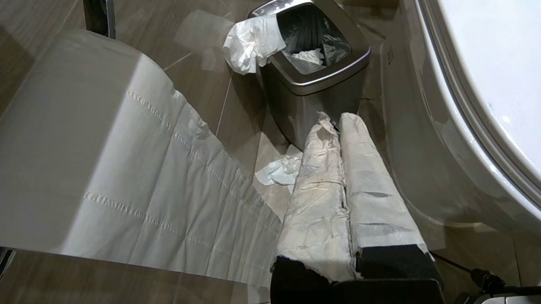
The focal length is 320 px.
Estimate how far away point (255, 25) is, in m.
0.56
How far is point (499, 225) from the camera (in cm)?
40.0
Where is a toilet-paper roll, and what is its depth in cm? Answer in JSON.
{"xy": [70, 158], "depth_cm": 13.5}
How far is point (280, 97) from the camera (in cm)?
61.1
